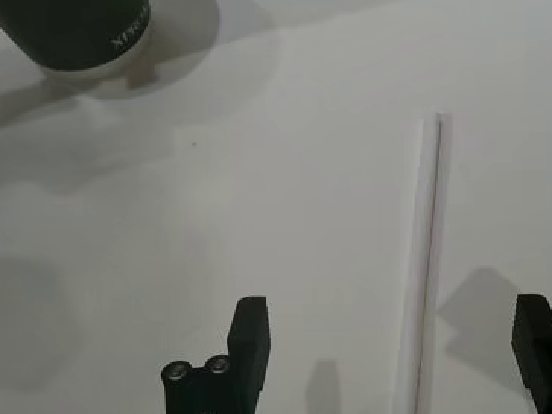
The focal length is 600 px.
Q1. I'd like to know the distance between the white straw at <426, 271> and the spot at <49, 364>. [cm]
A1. Approximately 15 cm.

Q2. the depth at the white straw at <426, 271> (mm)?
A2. Approximately 243 mm.

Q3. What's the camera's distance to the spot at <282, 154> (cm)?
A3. Approximately 28 cm.

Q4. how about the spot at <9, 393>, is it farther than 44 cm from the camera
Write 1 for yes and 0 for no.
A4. 0

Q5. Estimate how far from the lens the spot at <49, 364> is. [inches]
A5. Approximately 10 in.

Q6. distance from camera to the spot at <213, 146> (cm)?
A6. Approximately 28 cm.

